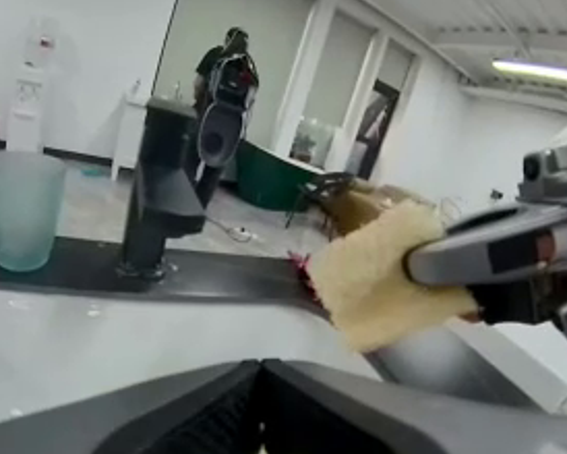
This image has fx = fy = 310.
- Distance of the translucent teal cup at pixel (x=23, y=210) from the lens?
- 22.2 cm
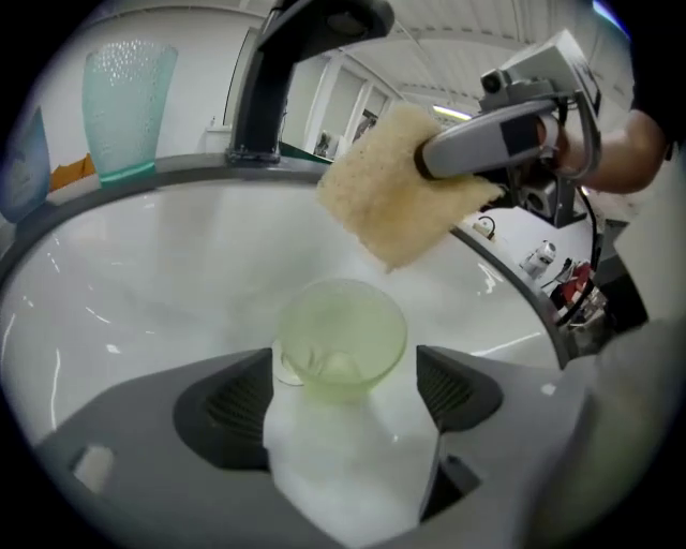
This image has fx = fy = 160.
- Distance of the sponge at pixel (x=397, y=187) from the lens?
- 7.7 cm
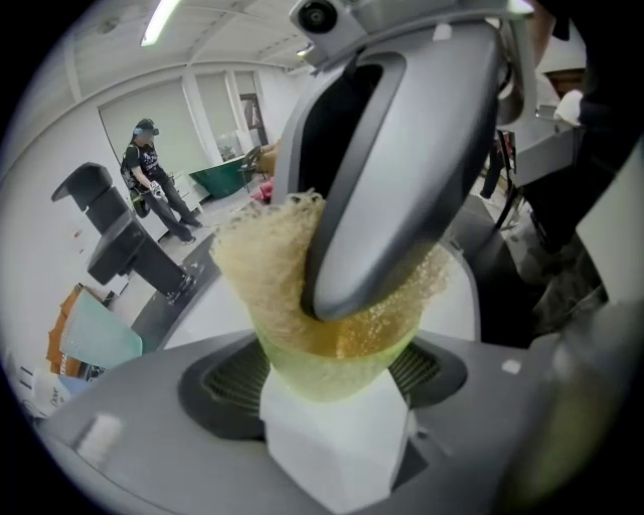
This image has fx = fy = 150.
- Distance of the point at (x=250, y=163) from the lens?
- 227.3 cm
